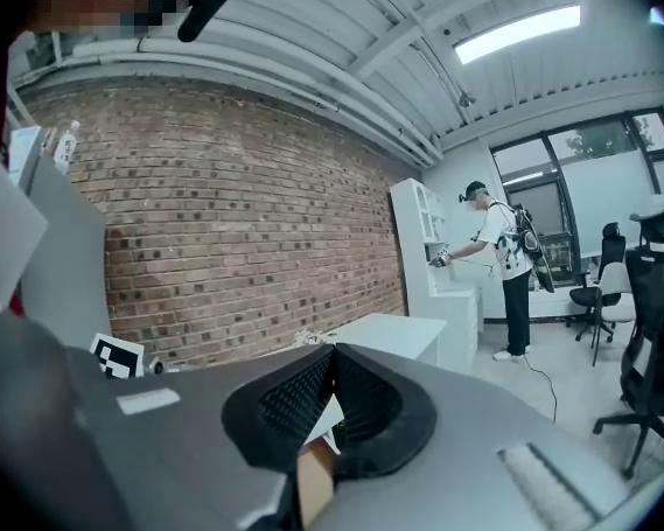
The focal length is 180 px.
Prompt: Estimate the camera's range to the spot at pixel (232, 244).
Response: Somewhere near 0.83 m.

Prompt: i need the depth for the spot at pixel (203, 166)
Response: I'd say 0.74 m.

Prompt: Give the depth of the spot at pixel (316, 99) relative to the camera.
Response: Its depth is about 1.07 m.

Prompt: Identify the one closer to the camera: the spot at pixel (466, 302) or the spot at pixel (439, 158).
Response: Closer: the spot at pixel (466, 302)

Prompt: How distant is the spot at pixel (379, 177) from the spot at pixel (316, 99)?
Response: Somewhere around 0.98 m.

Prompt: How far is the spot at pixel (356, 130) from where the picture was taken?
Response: I'd say 1.55 m.

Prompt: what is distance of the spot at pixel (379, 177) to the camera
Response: Close to 1.70 m.

